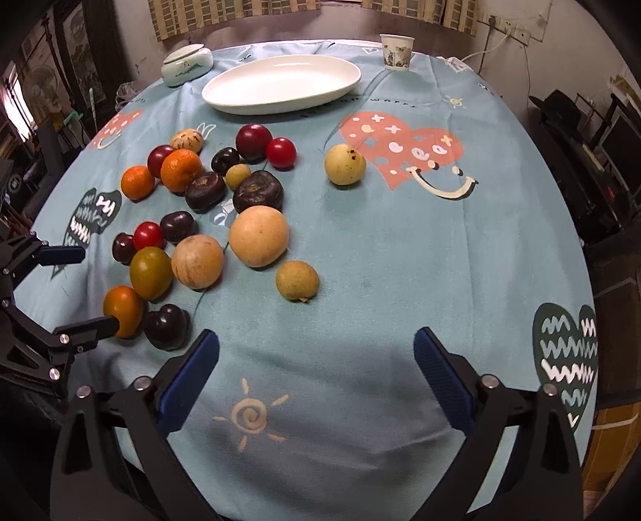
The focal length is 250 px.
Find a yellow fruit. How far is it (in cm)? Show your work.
Pixel: (297, 279)
Opposite edges: (275, 277), (319, 283)
Size in pixels = √((319 − 275)² + (283 − 277)²) = 44 px
True size ≈ 2.9 cm
Depth = focal length × true size ÷ size in pixels = 250 × 2.9 ÷ 44 = 16.5 cm
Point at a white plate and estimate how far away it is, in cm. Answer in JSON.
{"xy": [292, 82], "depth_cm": 33.5}
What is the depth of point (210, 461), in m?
0.11
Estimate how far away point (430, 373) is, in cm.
9.1
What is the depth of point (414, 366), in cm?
14.5
